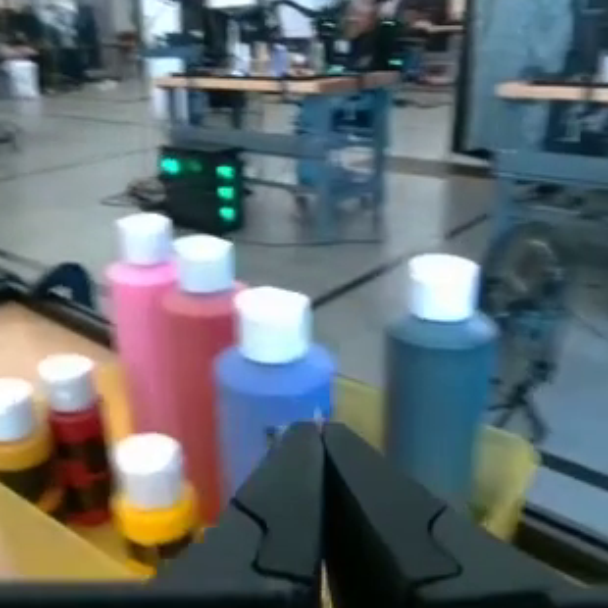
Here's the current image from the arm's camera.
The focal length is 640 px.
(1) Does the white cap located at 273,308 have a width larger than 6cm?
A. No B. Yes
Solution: A.
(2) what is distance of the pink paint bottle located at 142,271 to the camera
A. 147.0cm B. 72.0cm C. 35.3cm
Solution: C.
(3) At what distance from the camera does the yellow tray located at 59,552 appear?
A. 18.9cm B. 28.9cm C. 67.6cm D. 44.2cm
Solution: B.
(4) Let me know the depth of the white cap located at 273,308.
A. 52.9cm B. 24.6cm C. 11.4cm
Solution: B.
